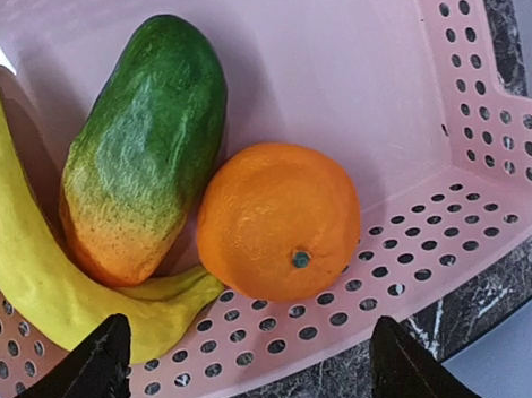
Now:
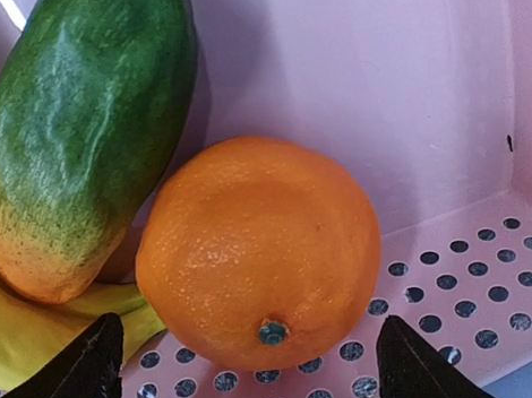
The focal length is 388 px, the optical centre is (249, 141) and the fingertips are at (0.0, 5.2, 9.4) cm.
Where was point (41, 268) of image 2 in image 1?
[133, 247]
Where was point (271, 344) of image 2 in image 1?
[301, 266]
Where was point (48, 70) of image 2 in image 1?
[140, 106]
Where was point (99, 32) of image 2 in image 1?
[174, 80]
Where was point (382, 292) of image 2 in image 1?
[366, 245]
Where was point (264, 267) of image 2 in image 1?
[290, 212]
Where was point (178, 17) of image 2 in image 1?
[218, 69]
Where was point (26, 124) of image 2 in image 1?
[126, 142]
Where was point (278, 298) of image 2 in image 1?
[301, 233]
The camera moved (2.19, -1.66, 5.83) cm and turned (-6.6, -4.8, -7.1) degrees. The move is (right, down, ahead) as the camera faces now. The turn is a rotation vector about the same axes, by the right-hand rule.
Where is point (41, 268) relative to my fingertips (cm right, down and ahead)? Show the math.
Match in image 1: (133, 247)
Lens distortion: too large to triangulate
Depth by eye ~ 9.6 cm
Right of the camera ~ -5.9 cm
Down from the camera ~ 3.6 cm
From the fingertips = (right, down, depth) - fingertips = (-5.9, 3.6, 9.6) - (0.0, 5.2, 9.4) = (-5.9, -1.6, 0.2) cm
Between the fingers? no
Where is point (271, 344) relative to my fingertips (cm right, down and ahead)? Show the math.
Match in image 1: (301, 266)
Lens distortion: too large to triangulate
Depth by eye ~ 8.8 cm
Right of the camera ~ 0.5 cm
Down from the camera ~ 5.1 cm
From the fingertips = (right, down, depth) - fingertips = (0.5, 5.1, 8.8) - (0.0, 5.2, 9.4) = (0.5, -0.1, -0.6) cm
Between the fingers? yes
